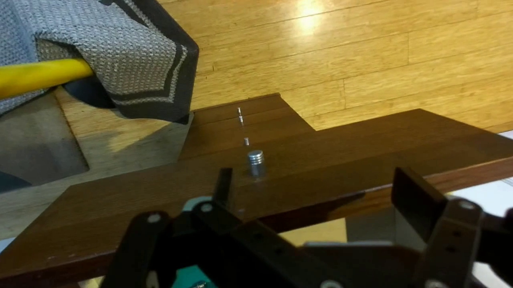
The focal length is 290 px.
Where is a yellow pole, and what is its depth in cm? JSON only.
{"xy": [27, 77], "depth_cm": 67.7}
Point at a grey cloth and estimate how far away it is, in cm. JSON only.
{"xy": [122, 33], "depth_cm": 91.8}
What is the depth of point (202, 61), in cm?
114.9
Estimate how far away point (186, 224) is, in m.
0.115
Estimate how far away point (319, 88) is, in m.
1.240
